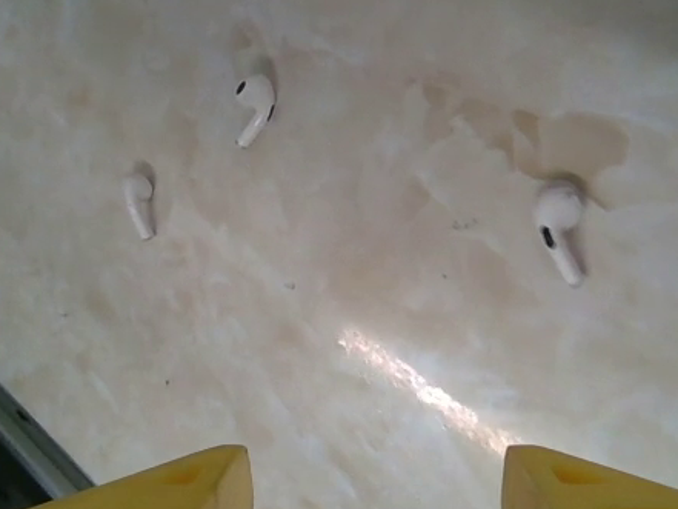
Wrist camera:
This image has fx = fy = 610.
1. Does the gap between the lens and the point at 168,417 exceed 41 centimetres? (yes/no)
no
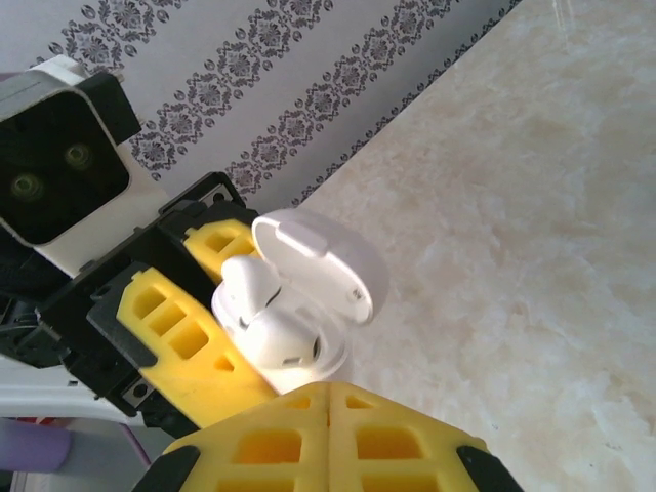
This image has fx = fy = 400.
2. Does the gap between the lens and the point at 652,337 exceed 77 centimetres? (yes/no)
no
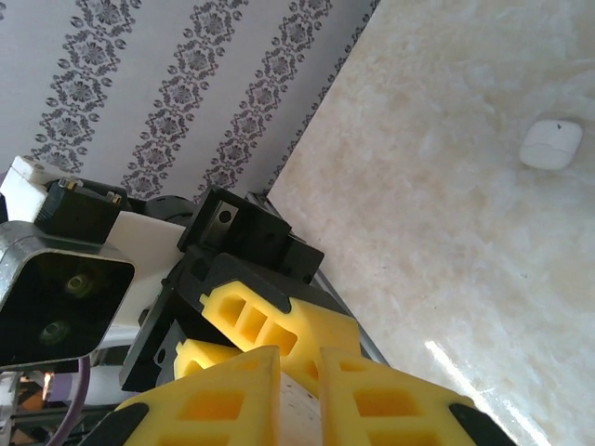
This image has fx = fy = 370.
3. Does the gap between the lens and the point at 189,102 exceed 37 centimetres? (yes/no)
yes
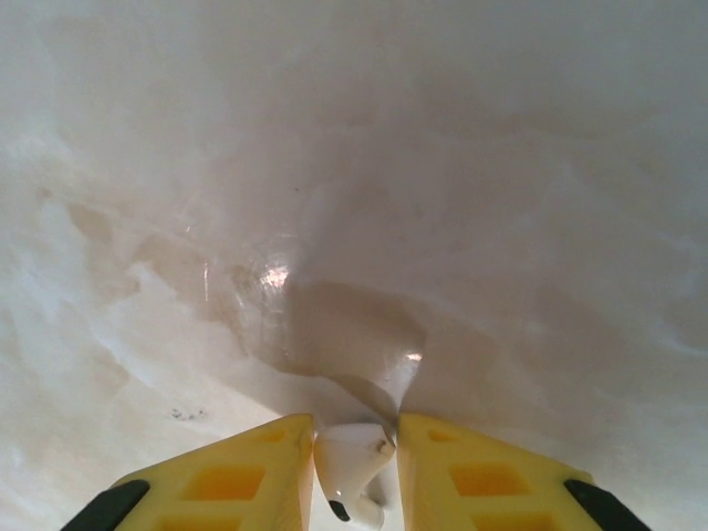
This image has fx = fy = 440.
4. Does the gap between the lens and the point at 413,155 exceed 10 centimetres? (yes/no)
no
